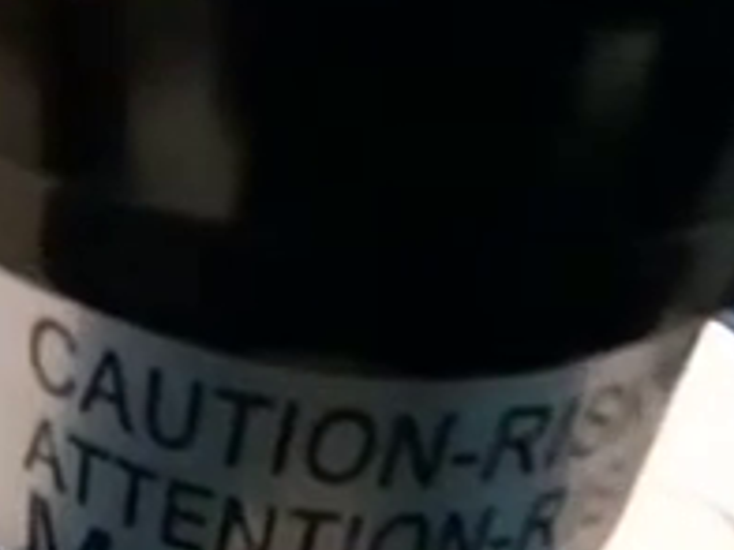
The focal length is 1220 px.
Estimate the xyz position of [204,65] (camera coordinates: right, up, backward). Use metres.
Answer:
(-0.006, 0.008, -0.047)

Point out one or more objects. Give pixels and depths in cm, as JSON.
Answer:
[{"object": "black socket", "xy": [342, 151], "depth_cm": 4.9}]

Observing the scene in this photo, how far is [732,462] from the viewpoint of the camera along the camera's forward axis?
1.055 ft

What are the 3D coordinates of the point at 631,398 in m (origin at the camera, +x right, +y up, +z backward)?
(0.013, -0.006, -0.065)

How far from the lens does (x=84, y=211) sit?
0.05 metres

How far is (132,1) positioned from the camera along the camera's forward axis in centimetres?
4.6

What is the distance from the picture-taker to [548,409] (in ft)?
0.20

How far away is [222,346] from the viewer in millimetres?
55

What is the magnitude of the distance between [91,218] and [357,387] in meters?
0.01

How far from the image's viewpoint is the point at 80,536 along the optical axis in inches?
2.43

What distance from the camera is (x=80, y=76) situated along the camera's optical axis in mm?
48

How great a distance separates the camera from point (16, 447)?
61 millimetres

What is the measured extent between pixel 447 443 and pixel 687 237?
1.4 cm
